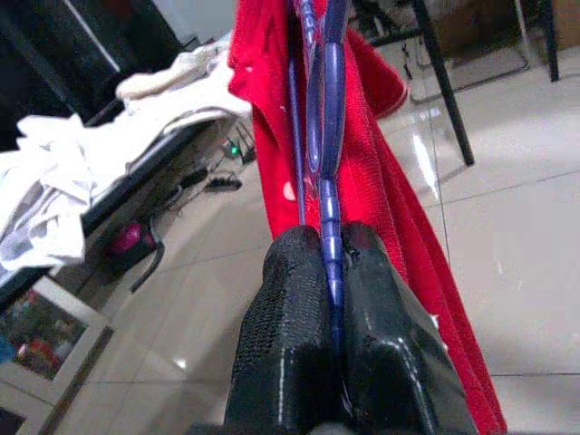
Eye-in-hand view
Between pixel x=391, y=301 and pixel x=23, y=188, the one more in the foreground is pixel x=391, y=301.
Between pixel x=333, y=160 and pixel x=126, y=132, the one more in the foreground is pixel x=333, y=160.
Between pixel x=302, y=294 and pixel x=167, y=143, the one more in the foreground is pixel x=302, y=294.
The camera's distance to pixel x=456, y=181 comes out to 1157 millimetres.
The 3D distance between pixel x=391, y=301 and pixel x=23, y=188 comes to 567 millimetres.
